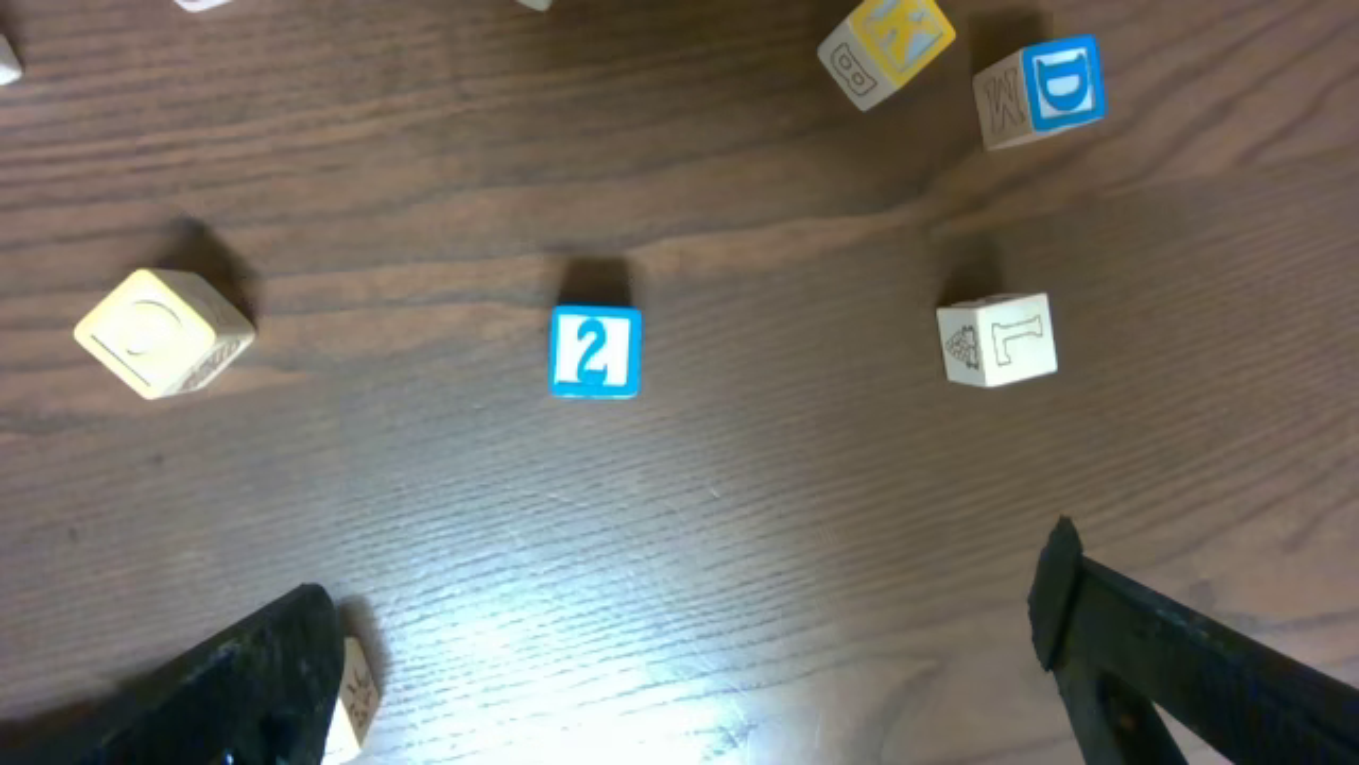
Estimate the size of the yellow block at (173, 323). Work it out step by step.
True span: about 3.9 cm
Edges: (119, 378), (210, 287)
Span in the image = sqrt((210 - 119)^2 + (378 - 287)^2) = 129 px
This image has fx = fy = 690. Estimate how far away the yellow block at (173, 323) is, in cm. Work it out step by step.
Distance from the camera = focal length * true span / span in the image = 690 * 3.9 / 129 = 20.9 cm
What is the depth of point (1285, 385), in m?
0.309
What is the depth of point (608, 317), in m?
0.229
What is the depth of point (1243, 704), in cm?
6.0
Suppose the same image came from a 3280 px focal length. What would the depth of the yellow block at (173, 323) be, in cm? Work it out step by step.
Distance from the camera = focal length * true span / span in the image = 3280 * 3.9 / 129 = 99.2 cm
